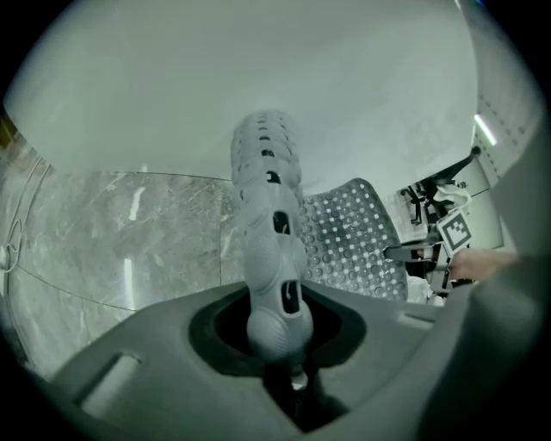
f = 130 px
[request] What is the distance between the camera and the spot at (158, 189) (cm)?
[reply] 26.4 centimeters
[request] What is the distance between the camera and the spot at (195, 193) (cm)?
[reply] 30.3 centimeters
[request] What is the distance between the camera and the spot at (164, 148) (cm)?
[reply] 20.9 centimeters
[request] What is the distance between the camera and the spot at (341, 133) (cm)?
[reply] 22.4 centimeters
[request] What is the distance between the camera and the spot at (372, 117) (cm)?
[reply] 17.6 centimeters
[request] What is the distance between the camera and the spot at (193, 109) (cm)?
[reply] 15.3 centimeters
[request] Depth of the spot at (182, 220) from the viewer (cm)?
[reply] 27.5 centimeters
[request] The spot at (341, 133) is how far from the spot at (164, 148) (cm)?
[reply] 37.2 centimeters
